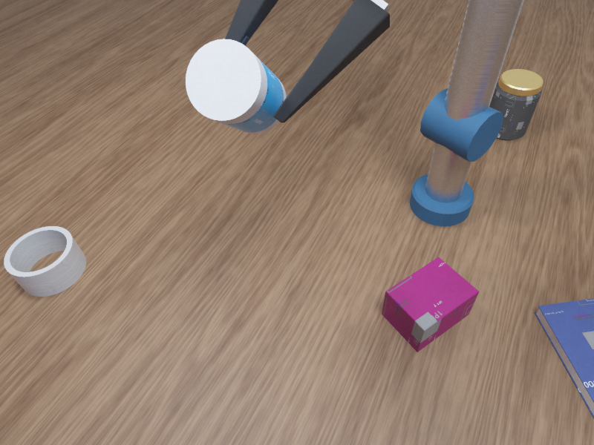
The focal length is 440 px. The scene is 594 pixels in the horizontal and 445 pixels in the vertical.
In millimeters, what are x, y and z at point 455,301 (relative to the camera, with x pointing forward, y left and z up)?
(512, -186, -93)

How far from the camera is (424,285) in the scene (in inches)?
20.84

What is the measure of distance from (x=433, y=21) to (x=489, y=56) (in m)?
0.76

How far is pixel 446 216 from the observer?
64.3 cm

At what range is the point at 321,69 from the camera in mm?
308

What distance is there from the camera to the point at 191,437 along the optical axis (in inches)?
18.78

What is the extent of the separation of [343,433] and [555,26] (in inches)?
44.12

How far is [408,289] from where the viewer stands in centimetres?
52.7

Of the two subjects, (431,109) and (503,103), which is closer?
(431,109)

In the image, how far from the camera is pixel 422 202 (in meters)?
0.65

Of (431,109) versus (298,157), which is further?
(298,157)

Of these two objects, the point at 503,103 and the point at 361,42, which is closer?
the point at 361,42

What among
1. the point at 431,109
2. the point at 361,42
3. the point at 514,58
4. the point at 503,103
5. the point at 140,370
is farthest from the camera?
the point at 514,58

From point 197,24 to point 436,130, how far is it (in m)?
0.90

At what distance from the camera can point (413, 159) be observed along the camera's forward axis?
77.4 centimetres

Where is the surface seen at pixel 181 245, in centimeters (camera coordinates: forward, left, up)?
(66.7, 17.6, -3.5)

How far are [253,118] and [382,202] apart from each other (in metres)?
0.44

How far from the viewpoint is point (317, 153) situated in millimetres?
799

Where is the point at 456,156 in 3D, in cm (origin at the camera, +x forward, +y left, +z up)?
(58.6, -21.4, 8.8)

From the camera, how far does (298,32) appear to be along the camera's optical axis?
1145 millimetres

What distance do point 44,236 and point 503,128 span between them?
0.77 metres

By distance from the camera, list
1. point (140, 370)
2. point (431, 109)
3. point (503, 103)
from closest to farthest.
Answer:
point (140, 370)
point (431, 109)
point (503, 103)

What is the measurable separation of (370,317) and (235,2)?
1.11 m
